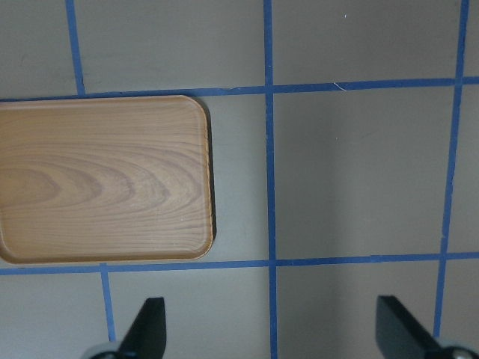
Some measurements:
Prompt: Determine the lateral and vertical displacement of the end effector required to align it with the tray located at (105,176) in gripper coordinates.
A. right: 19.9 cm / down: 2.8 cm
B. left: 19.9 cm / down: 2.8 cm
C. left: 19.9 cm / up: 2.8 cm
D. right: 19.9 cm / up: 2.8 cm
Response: C

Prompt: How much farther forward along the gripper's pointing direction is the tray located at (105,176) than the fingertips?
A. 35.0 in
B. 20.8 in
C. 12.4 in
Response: C

